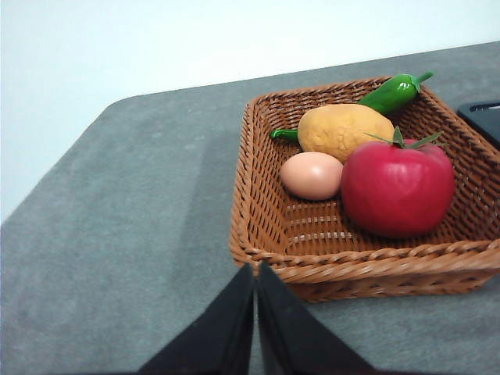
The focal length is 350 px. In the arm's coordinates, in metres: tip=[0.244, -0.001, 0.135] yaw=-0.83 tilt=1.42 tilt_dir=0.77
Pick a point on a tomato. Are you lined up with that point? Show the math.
Tomato: pixel (396, 189)
Going straight down, the gripper lands: below the picture
Gap right in the picture ≈ 0.084 m
Gap up in the picture ≈ 0.108 m
Picture right, in the arm's axes = (cos(yaw), sin(yaw)) = (cos(-0.83), sin(-0.83)) = (0.675, -0.738)
Picture up, in the arm's axes = (-sin(yaw), cos(yaw)) = (0.738, 0.675)
Move = gap right × picture right + gap up × picture up = 0.084 × (0.675, -0.738) + 0.108 × (0.738, 0.675) = (0.136, 0.011) m
New position = tip + move = (0.244, -0.001) + (0.136, 0.011) = (0.380, 0.010) m
Distance to move = √(0.136² + 0.011²) = 0.136 m
Lined up (within 0.02 m)? 0.136 ≥ 0.02, so no
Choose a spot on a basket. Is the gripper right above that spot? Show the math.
Basket: pixel (326, 259)
Going straight down, the gripper lands: below the picture
Gap right in the picture ≈ 0.031 m
Gap up in the picture ≈ 0.059 m
Picture right, in the arm's axes = (cos(yaw), sin(yaw)) = (cos(-0.83), sin(-0.83)) = (0.675, -0.738)
Picture up, in the arm's axes = (-sin(yaw), cos(yaw)) = (0.738, 0.675)
Move = gap right × picture right + gap up × picture up = 0.031 × (0.675, -0.738) + 0.059 × (0.738, 0.675) = (0.064, 0.017) m
New position = tip + move = (0.244, -0.001) + (0.064, 0.017) = (0.308, 0.016) m
Distance to move = √(0.064² + 0.017²) = 0.066 m
Lined up (within 0.02 m)? 0.066 ≥ 0.02, so no
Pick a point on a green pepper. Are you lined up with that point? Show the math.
Green pepper: pixel (398, 90)
Going straight down, the gripper lands: below the picture
Gap right in the picture ≈ 0.142 m
Gap up in the picture ≈ 0.275 m
Picture right, in the arm's axes = (cos(yaw), sin(yaw)) = (cos(-0.83), sin(-0.83)) = (0.675, -0.738)
Picture up, in the arm's axes = (-sin(yaw), cos(yaw)) = (0.738, 0.675)
Move = gap right × picture right + gap up × picture up = 0.142 × (0.675, -0.738) + 0.275 × (0.738, 0.675) = (0.299, 0.081) m
New position = tip + move = (0.244, -0.001) + (0.299, 0.081) = (0.543, 0.080) m
Distance to move = √(0.299² + 0.081²) = 0.310 m
Lined up (within 0.02 m)? 0.310 ≥ 0.02, so no
